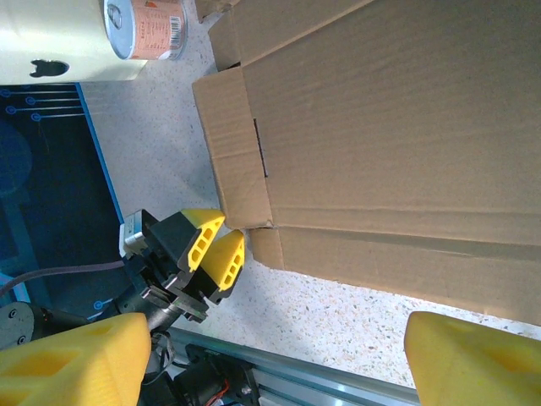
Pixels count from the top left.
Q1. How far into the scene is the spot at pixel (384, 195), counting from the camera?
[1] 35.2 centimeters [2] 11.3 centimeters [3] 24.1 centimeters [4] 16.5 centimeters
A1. [3]

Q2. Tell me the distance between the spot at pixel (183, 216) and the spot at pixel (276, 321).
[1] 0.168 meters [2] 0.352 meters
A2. [1]

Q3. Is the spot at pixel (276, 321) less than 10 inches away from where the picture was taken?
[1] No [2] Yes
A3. [1]

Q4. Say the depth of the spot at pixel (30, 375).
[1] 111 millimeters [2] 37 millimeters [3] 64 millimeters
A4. [3]

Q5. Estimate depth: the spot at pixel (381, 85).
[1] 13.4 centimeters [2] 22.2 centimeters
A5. [2]

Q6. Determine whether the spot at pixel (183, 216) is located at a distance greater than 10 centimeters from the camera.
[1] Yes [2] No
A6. [1]

